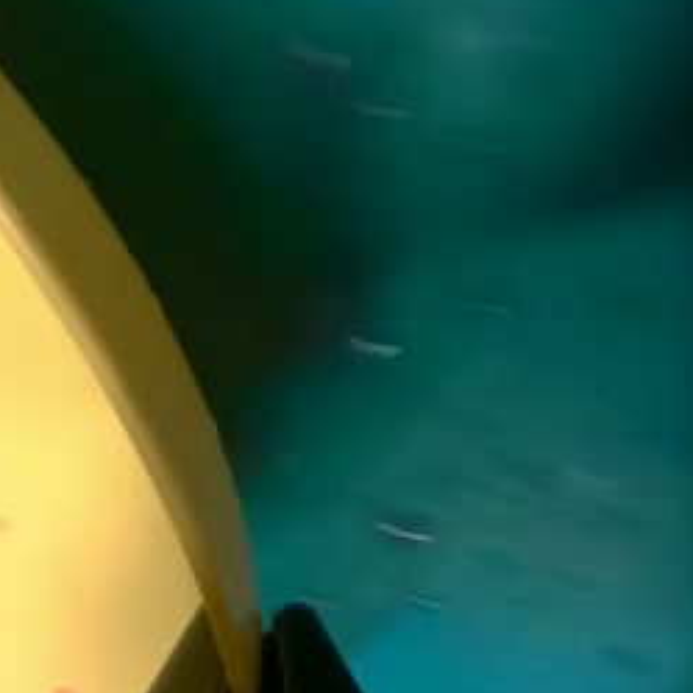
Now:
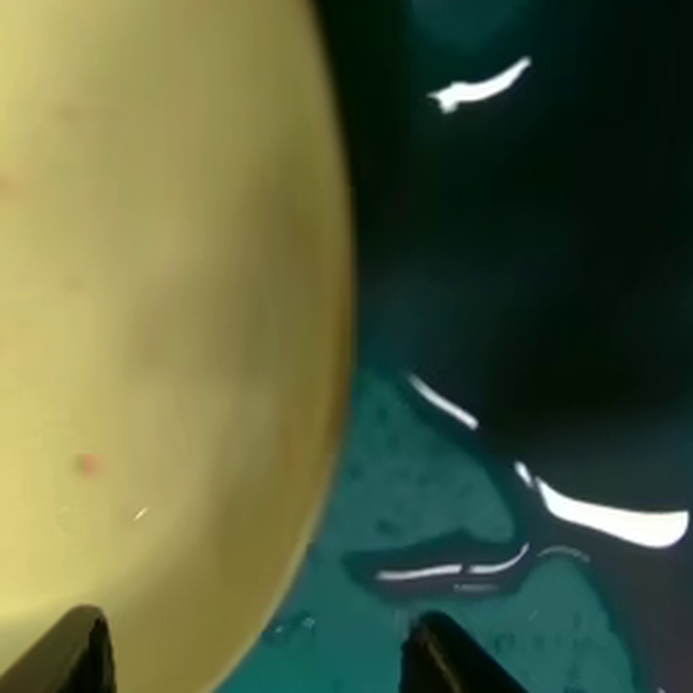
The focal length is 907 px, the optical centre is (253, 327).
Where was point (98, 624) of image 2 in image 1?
on the gripper
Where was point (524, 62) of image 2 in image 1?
moved
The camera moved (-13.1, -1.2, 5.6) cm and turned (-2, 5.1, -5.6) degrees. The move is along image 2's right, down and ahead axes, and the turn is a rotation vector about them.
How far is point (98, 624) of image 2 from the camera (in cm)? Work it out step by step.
In image 1: it moves with the camera, so can't triangulate
Estimated depth ≈ 9.1 cm
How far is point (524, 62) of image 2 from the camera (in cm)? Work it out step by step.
In image 1: it moved, so can't triangulate
Estimated depth ≈ 9.2 cm
